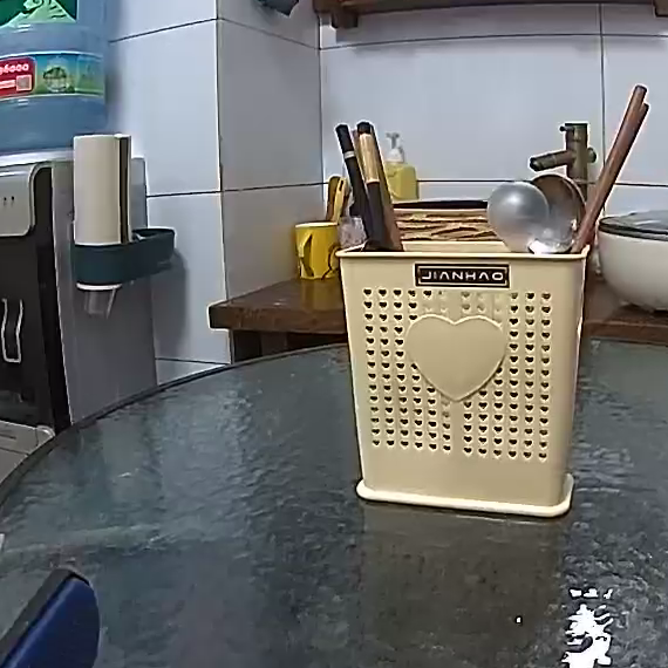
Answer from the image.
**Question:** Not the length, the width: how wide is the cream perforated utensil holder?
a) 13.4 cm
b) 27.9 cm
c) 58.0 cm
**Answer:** a

